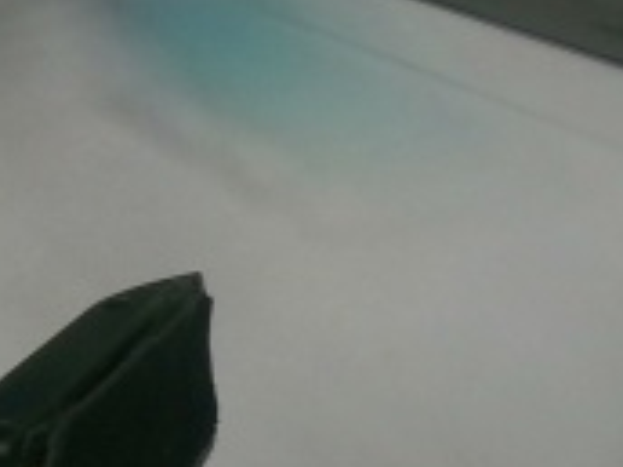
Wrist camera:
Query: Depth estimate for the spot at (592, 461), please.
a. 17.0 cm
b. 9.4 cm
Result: a
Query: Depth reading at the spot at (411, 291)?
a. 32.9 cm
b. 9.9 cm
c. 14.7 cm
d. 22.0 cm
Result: d
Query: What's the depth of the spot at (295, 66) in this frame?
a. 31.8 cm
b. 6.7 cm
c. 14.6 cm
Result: a
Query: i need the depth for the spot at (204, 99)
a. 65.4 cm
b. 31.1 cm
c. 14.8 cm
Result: b
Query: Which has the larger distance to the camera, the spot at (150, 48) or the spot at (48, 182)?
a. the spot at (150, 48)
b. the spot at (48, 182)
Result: a
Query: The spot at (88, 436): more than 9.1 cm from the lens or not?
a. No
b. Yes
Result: a
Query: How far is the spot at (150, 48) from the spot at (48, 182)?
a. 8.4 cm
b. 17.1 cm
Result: a
